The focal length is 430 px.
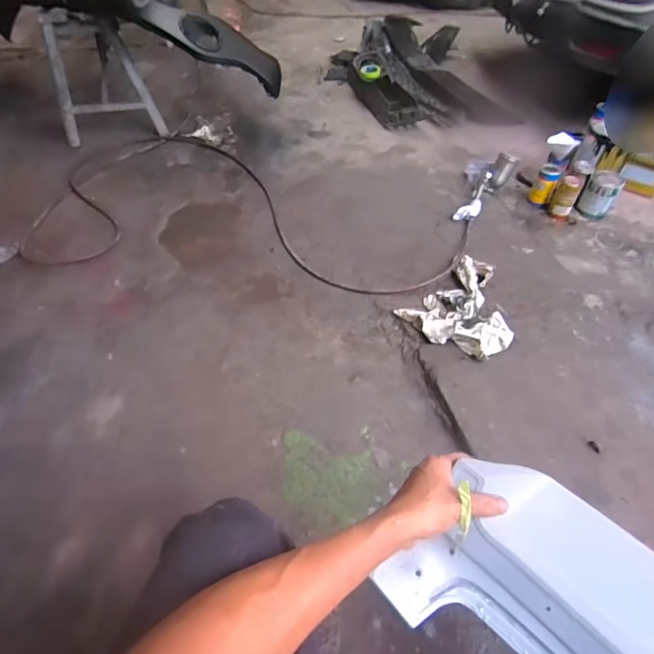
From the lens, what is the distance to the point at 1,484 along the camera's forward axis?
2.940 ft

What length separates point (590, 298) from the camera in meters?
1.226

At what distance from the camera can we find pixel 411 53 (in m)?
2.320

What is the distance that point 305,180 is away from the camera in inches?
67.47

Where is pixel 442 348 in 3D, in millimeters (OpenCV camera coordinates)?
(298, 56, 1113)

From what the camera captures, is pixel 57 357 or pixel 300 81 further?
pixel 300 81

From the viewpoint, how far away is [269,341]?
3.945ft

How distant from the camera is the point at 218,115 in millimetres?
2159

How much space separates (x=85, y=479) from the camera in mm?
909

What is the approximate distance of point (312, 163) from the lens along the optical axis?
179.0 centimetres

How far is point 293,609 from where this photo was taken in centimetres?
37.0

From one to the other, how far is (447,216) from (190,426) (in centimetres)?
108.8

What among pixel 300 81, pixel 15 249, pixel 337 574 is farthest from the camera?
pixel 300 81

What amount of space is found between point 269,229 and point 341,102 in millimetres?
1059

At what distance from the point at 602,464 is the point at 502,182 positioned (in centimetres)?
102.4

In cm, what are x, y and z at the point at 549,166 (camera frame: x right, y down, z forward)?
(75.8, -54.5, 146.2)

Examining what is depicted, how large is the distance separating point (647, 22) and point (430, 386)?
1.472 meters

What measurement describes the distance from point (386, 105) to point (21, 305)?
63.49 inches

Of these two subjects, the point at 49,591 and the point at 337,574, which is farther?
the point at 49,591

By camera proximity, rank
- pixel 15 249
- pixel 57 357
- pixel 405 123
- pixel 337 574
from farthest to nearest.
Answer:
pixel 405 123
pixel 15 249
pixel 57 357
pixel 337 574

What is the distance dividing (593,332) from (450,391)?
452 mm

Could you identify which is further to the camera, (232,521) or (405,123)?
(405,123)

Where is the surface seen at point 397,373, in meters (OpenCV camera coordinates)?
(0.182, 0.120, 1.116)
